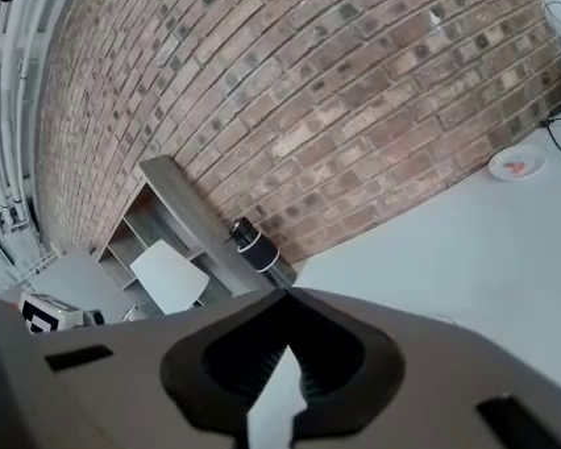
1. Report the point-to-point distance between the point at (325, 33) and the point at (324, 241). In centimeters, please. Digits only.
57.8
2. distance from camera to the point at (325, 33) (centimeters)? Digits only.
32.4
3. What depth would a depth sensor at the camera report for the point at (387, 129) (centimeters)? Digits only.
41.1
